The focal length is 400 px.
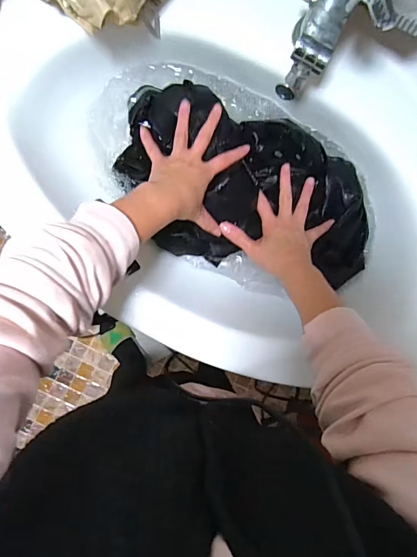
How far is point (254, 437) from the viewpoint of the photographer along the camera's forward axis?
13.65 inches

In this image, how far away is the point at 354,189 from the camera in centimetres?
58.9

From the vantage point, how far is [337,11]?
45.4 cm

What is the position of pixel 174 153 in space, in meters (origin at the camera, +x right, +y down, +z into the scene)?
(-0.044, -0.161, 0.519)

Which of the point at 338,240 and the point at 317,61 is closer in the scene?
the point at 317,61

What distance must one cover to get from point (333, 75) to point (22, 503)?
584mm

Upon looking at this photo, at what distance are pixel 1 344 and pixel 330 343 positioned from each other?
307 mm

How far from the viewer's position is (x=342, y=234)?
596 millimetres

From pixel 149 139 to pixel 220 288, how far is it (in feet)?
0.751

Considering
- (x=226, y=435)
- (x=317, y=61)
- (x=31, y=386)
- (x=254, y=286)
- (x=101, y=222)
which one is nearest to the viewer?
(x=31, y=386)

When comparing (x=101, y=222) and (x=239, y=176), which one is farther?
(x=239, y=176)

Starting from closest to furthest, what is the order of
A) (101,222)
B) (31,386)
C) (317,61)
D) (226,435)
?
1. (31,386)
2. (226,435)
3. (101,222)
4. (317,61)

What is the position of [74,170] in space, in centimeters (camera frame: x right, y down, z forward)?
(-18.8, -15.1, 56.5)

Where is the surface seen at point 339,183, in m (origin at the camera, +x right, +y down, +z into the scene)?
(0.192, -0.139, 0.592)

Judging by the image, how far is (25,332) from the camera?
274 mm

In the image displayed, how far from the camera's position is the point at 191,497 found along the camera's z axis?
0.825 ft

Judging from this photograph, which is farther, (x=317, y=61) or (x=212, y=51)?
(x=212, y=51)

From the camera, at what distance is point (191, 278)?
0.575 metres

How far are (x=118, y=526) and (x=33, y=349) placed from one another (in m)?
0.128

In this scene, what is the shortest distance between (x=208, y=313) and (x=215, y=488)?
12.27 inches

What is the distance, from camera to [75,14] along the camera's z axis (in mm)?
452

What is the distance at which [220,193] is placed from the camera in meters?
0.529

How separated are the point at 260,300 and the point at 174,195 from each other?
0.235 meters
